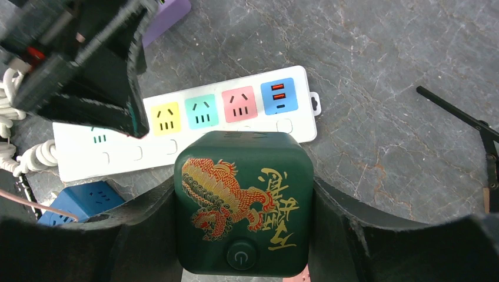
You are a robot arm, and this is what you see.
> camera frame is x right, y down, z forward. where is the white power strip, in cm?
(1.3, -4.1, 26.4)
> so where's the blue cube socket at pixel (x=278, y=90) relative to the camera? x, y, z please, in cm, axes x right, y down, z forward.
(3.1, -5.3, 26.3)
> Give the position of the dark green cube plug in the camera frame (x right, y down, z forward), in cm.
(-0.1, 1.1, 9.9)
